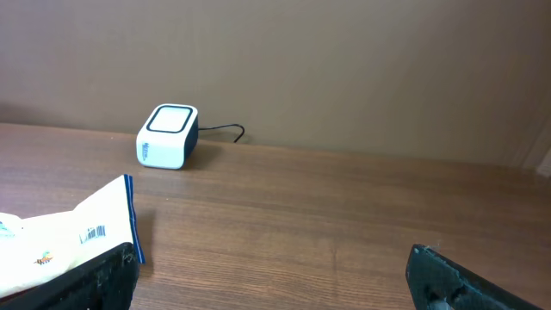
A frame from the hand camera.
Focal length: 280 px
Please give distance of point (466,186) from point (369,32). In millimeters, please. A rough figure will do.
~342 millimetres.
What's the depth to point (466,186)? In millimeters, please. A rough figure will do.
~519 millimetres.
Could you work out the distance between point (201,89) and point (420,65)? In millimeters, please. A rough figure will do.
~447 millimetres.
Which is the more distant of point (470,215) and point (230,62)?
Point (230,62).
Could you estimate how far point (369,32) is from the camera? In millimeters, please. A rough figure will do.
~525 millimetres.
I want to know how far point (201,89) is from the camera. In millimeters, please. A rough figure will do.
~603 millimetres.
